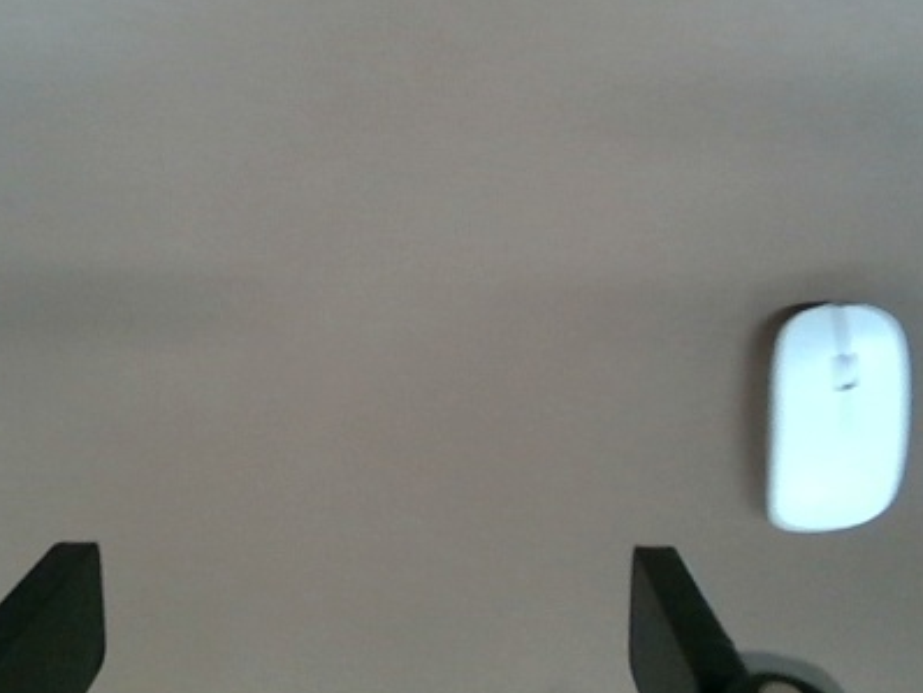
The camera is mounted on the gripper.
1. What's the approach-axis offset to the mouse located at [840, 367] from the fingertips? Round it.
0.23 metres forward.
2. Does the mouse located at [840, 367] lie on the left-hand or right-hand side of the gripper?
It's right for the mouse located at [840, 367].
